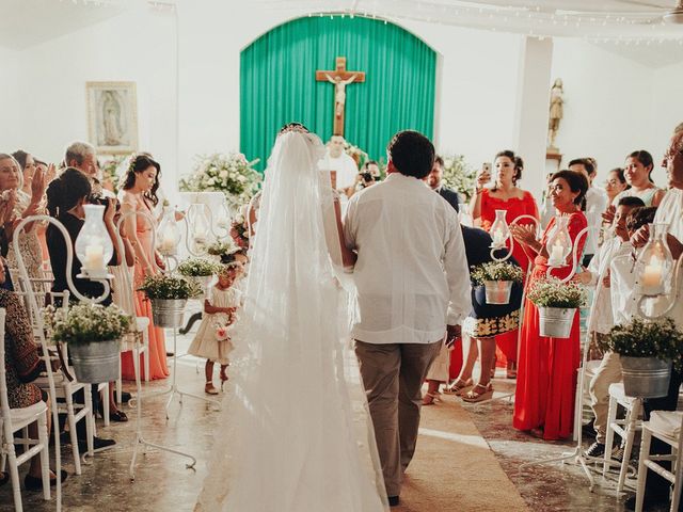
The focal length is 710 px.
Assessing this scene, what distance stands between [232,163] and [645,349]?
696cm

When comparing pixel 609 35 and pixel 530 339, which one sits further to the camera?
pixel 609 35

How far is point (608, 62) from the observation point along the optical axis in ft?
37.6

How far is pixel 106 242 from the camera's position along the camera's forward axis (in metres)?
2.97

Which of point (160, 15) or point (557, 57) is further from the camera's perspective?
point (557, 57)

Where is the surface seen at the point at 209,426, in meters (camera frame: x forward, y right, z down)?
(4.73, -0.88, 1.13)

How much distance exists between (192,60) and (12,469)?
9018 mm

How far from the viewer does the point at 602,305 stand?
462cm

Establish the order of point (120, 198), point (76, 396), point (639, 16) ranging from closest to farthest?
1. point (76, 396)
2. point (120, 198)
3. point (639, 16)

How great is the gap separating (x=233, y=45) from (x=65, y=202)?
26.8 feet

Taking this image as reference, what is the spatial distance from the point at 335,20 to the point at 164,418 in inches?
343

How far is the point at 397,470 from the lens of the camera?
3.64 m

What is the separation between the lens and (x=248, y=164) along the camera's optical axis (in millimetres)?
9492

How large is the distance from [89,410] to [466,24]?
230 inches

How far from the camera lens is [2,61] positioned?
897 centimetres

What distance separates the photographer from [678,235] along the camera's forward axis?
11.9 feet

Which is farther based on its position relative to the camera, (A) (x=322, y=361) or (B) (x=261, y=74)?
(B) (x=261, y=74)

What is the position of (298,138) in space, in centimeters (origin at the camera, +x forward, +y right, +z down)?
(326, -20, -54)

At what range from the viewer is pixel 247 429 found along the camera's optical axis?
3.17 metres

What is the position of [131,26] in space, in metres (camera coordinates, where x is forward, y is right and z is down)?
(9.69, -2.86, -3.14)

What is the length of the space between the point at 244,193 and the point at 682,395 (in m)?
5.63

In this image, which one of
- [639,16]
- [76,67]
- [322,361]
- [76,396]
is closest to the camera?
[322,361]

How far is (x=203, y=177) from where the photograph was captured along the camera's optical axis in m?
9.18
